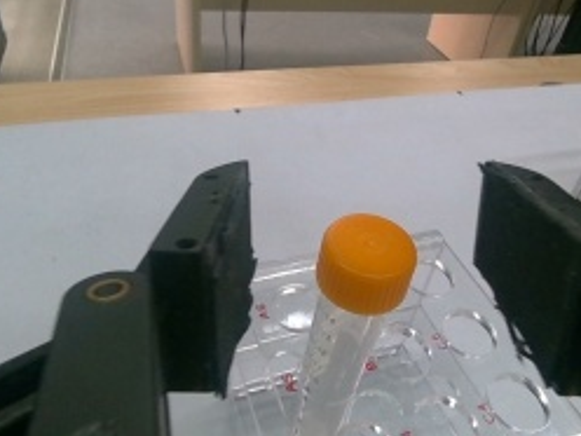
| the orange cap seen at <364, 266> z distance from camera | 10.4 cm |
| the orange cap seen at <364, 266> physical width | 2.0 cm |
